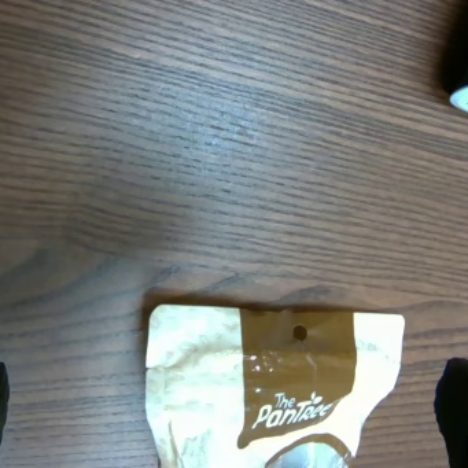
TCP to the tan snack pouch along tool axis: 3.2 inches
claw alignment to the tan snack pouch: Right 1.0 inches, down 3.3 inches
